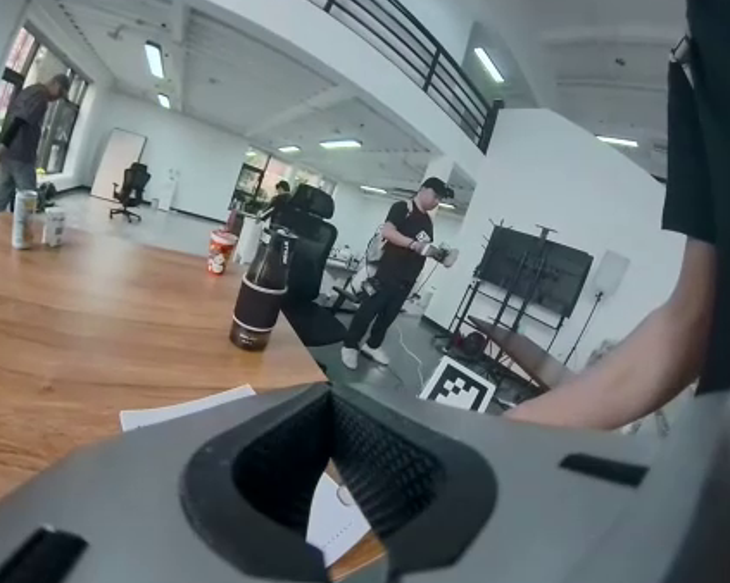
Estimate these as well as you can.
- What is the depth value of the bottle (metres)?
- 0.46 meters
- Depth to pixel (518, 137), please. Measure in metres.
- 3.27 meters
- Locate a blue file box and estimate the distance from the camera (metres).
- Blue file box not visible
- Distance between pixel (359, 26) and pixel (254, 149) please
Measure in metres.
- 3.64 meters
